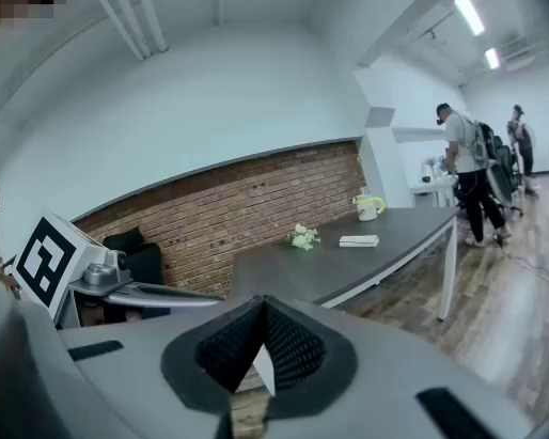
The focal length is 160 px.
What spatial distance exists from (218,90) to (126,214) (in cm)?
126.3

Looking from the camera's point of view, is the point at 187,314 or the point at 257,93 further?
the point at 257,93

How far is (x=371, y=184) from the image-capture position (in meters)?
1.482

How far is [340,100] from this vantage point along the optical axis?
4.300 feet

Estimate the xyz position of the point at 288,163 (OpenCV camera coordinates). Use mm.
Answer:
(126, -472, 1335)

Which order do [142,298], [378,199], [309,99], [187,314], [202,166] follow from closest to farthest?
[187,314], [142,298], [378,199], [202,166], [309,99]

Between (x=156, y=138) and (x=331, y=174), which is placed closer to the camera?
(x=156, y=138)

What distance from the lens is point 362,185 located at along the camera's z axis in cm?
152.3

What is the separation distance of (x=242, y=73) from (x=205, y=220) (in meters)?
1.305

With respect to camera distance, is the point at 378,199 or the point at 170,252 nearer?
the point at 378,199

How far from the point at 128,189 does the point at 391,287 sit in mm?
2326

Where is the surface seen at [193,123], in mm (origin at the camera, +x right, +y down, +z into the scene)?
(-593, -724, 1018)

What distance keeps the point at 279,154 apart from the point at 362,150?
0.851 metres

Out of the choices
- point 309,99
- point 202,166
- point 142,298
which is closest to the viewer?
point 142,298

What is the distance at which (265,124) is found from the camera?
114.6cm

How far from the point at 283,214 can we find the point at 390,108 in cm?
146.3

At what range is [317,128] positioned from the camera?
125.2cm

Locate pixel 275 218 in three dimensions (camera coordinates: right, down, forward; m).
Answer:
(0.005, -0.009, 1.319)

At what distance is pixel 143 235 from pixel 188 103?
111.8 cm

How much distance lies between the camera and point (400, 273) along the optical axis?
1387 millimetres

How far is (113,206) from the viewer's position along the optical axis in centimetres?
98.7

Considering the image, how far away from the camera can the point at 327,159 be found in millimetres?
1423

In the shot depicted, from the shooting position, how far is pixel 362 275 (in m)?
0.440
